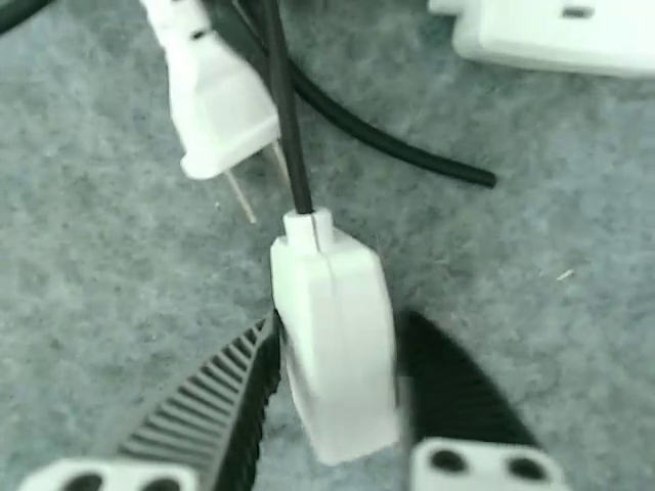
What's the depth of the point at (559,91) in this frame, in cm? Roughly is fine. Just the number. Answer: 11
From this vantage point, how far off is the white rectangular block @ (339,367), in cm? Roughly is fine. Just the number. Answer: 10
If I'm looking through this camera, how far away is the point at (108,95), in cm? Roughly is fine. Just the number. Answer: 10
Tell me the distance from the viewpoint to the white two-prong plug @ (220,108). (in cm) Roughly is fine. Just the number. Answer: 9
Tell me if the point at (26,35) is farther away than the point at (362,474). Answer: No.
